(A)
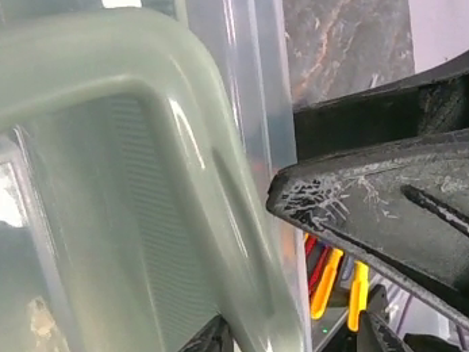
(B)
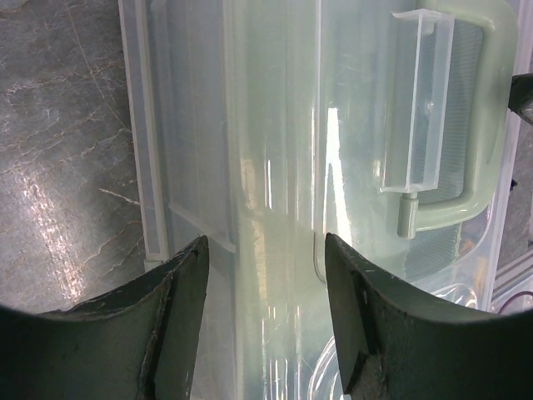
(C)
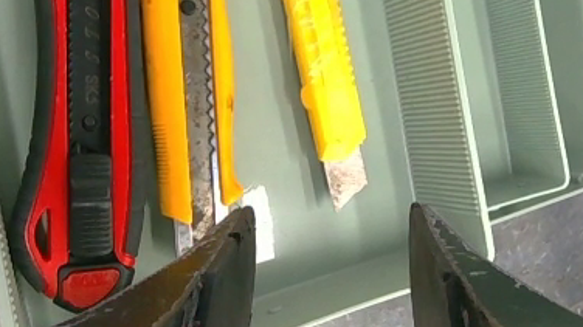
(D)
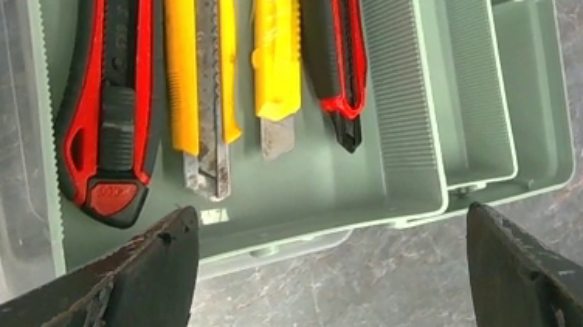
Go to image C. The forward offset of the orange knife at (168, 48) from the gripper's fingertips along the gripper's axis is 8 cm.
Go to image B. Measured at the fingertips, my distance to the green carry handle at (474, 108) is 12 cm.
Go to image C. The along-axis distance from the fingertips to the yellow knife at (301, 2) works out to 11 cm.
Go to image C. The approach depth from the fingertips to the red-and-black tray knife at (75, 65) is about 6 cm.
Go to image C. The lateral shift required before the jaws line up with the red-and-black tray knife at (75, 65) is 8 cm left.
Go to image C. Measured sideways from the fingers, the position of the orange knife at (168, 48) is 6 cm left.
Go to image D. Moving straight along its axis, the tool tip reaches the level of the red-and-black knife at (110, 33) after 11 cm.
